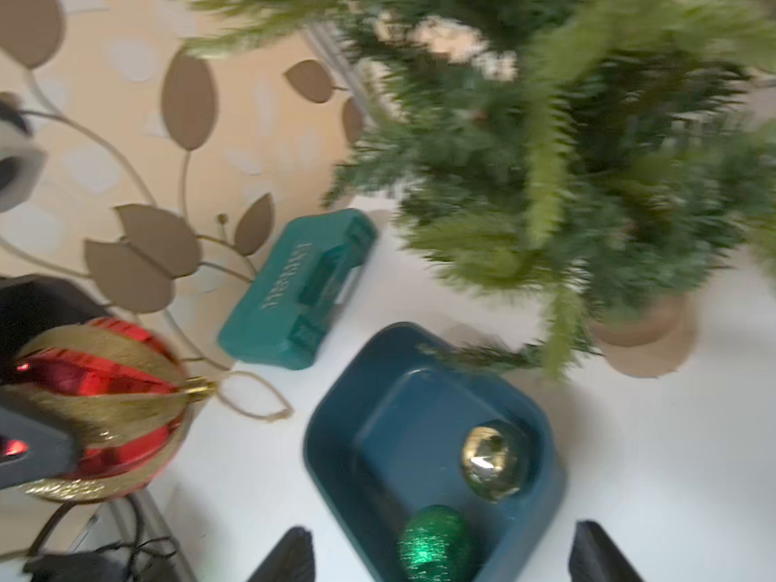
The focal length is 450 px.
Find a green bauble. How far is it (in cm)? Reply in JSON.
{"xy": [438, 552], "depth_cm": 33.7}
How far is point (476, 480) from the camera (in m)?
0.356
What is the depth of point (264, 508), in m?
0.512
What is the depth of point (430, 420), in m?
0.458
